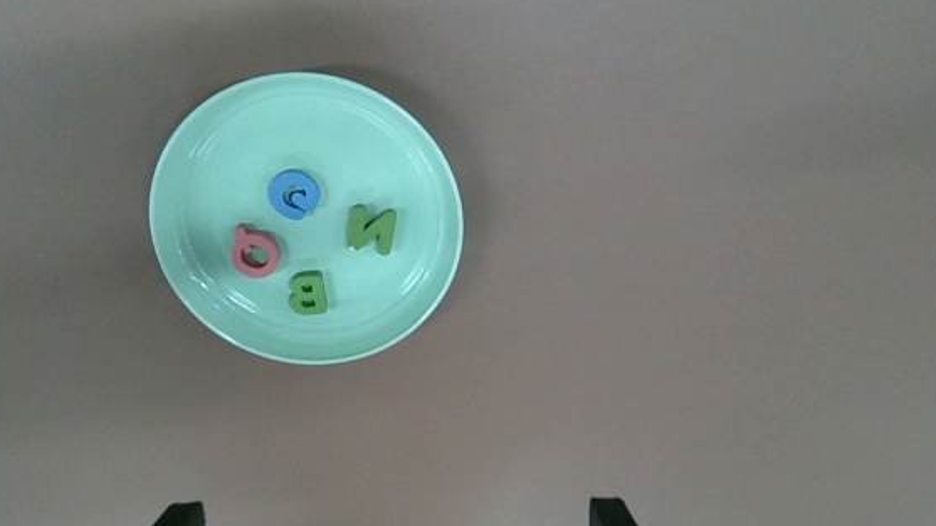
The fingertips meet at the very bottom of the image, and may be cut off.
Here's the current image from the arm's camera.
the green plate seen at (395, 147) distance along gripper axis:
266 millimetres
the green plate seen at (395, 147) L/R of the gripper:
left
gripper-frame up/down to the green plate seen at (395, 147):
up by 111 millimetres
